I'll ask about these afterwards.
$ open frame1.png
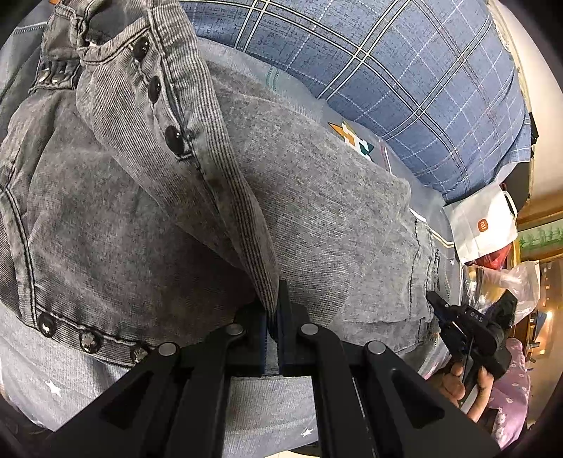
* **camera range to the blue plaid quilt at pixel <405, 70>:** 0.224 m
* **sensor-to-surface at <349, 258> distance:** 0.149 m
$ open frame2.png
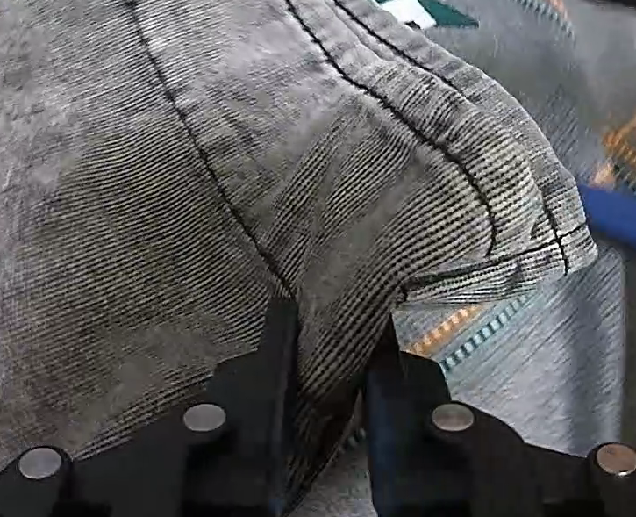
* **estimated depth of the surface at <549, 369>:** 0.186 m
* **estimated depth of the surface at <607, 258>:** 0.202 m
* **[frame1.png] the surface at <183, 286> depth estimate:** 0.122 m
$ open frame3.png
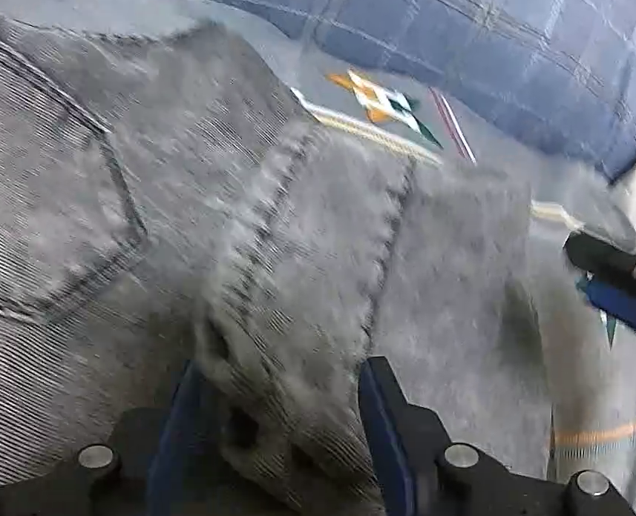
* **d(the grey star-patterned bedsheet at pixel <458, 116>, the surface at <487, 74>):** 0.057 m
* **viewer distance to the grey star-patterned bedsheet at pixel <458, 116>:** 0.435 m
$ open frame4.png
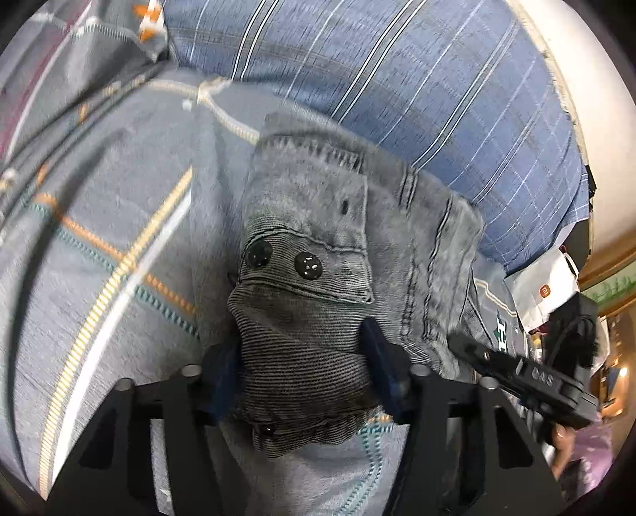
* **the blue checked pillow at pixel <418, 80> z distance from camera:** 0.246 m
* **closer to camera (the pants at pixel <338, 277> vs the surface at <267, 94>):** the pants at pixel <338, 277>
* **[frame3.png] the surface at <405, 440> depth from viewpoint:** 0.085 m
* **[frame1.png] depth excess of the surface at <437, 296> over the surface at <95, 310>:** 0.154 m
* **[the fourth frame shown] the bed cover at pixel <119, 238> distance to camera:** 0.124 m
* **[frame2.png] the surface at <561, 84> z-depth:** 0.233 m
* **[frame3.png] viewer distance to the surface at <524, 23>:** 0.390 m
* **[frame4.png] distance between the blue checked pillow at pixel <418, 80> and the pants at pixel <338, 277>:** 0.318 m
